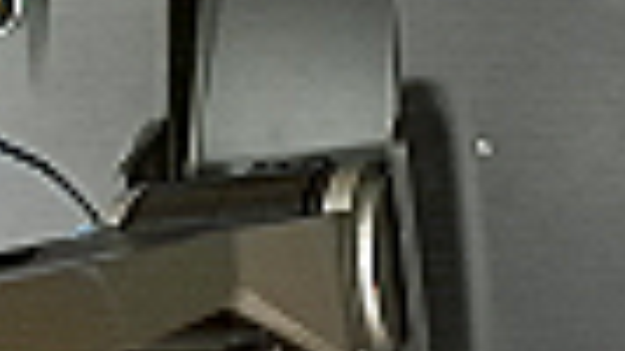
[request] Which object lies further away from the lens, pixel (593,31) or pixel (179,3)?
[reply] pixel (179,3)
[request] Please tell me the depth of pixel (66,38) as seen from the camera. [centimeters] No need to be exact.
[reply] 56
[request] Can you measure pixel (593,31) to pixel (66,38), in centimeters? No need to be exact.
[reply] 43
[request] Which object has the greater depth, pixel (122,186) or pixel (129,319)?
[reply] pixel (122,186)
[request] What is the distance between the camera and pixel (340,291), in centimeters? No need to be exact.
[reply] 34
[request] how far is pixel (45,136) from pixel (340,291) in real life
[centimeters] No need to be exact.
[reply] 33
[request] Quick check: how far is pixel (122,186) from pixel (179,3), in centimeters? No need to be exact.
[reply] 16
[request] Estimate the distance between the camera and pixel (45,136). [centimeters] No need to be exact.
[reply] 55
